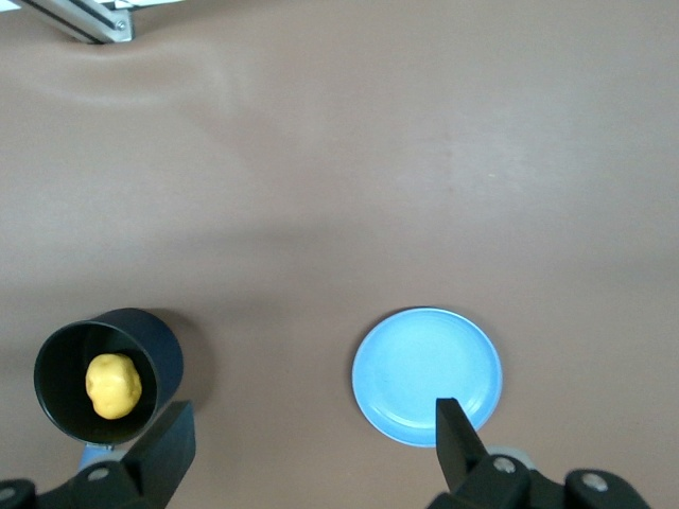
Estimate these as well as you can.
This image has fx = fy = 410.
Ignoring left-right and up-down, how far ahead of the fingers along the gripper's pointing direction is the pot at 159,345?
Moving straight along its axis, the tool tip reaches the level of the pot at 159,345 after 37.3 centimetres.
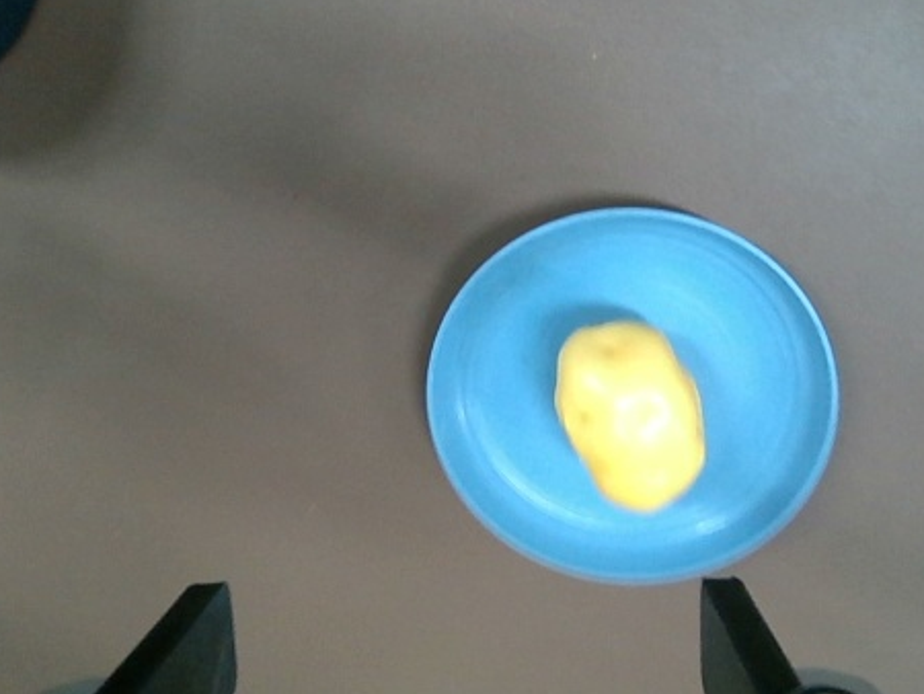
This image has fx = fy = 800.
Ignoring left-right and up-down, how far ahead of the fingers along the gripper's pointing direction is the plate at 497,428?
Moving straight along its axis, the tool tip reaches the level of the plate at 497,428 after 24.4 centimetres.
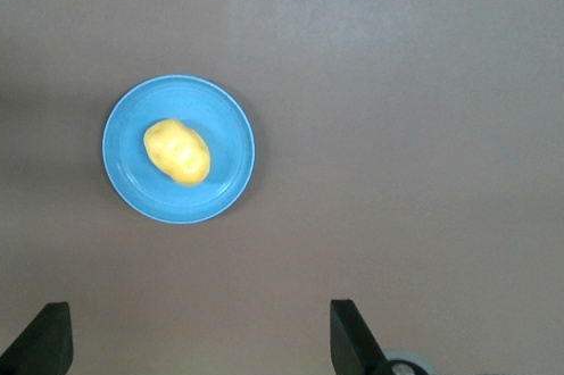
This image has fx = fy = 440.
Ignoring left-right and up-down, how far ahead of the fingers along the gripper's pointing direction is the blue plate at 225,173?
Moving straight along its axis, the tool tip reaches the level of the blue plate at 225,173 after 41.8 centimetres.
